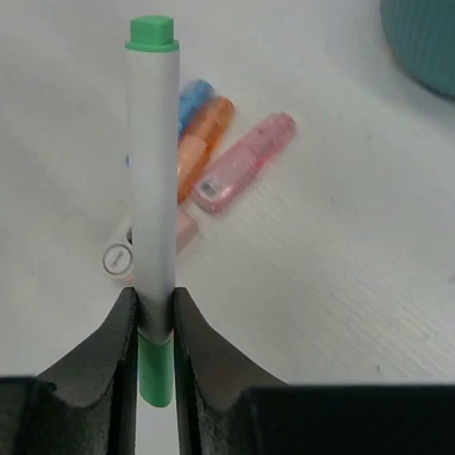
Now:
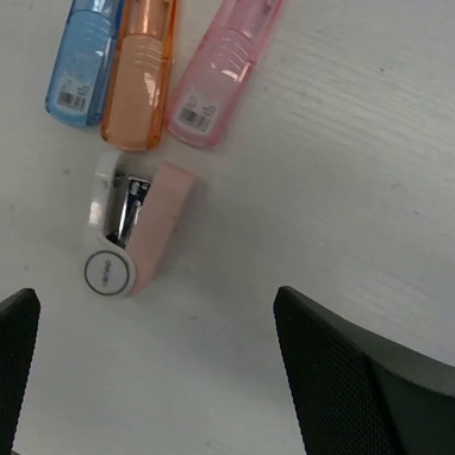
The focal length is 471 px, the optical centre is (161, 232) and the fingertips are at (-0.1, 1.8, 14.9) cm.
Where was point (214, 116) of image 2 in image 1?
[220, 191]
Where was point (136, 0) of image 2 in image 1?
[201, 119]
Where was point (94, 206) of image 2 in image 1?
[128, 218]
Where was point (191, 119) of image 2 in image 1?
[206, 189]
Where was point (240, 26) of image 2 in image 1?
[253, 147]
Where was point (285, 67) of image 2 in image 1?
[274, 181]
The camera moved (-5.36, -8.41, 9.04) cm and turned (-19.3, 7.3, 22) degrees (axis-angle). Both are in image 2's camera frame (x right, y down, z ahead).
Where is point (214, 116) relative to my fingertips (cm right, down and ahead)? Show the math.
In image 1: (220, 191)
Lens distortion: small
Corrected for the turn = (220, 191) rotated by (19.3, -7.3, -22) degrees = (110, 14)
Parallax in x = 110 - 214 = -104 px
Pixels from centre = 110 - 161 = -51 px
Depth = (focal length * move right - pixels from centre * move ahead) / parallax = (471 * (-5.36) - (-51) * 9.04) / (-104) = (-2524.56 - (-461.04)) / (-104) = -2063.52 / (-104) = 19.8 cm
Right of the camera = (x - centre x) * depth / focal length = (214 - 161) * 19.8 / 471 = 2.2 cm
Down from the camera = (y - centre y) * depth / focal length = (116 - 232) * 19.8 / 471 = -4.9 cm
From the fingertips = (right, down, depth) - fingertips = (2.2, -4.9, 19.8) - (-0.1, 1.8, 14.9) = (2.3, -6.7, 4.9) cm
Between the fingers? no
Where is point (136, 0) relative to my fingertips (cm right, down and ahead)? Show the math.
In image 1: (201, 119)
Lens distortion: small
Corrected for the turn = (201, 119) rotated by (19.3, -7.3, -22) degrees = (57, -64)
Parallax in x = 57 - 136 = -79 px
Pixels from centre = 57 - 161 = -104 px
Depth = (focal length * move right - pixels from centre * move ahead) / parallax = (471 * (-5.36) - (-104) * 9.04) / (-79) = (-2524.56 - (-940.16)) / (-79) = -1584.4 / (-79) = 20.1 cm
Right of the camera ≈ -1.1 cm
Down from the camera ≈ -10.1 cm
From the fingertips = (right, down, depth) - fingertips = (-1.1, -10.1, 20.1) - (-0.1, 1.8, 14.9) = (-1.0, -11.9, 5.2) cm
Between the fingers? no
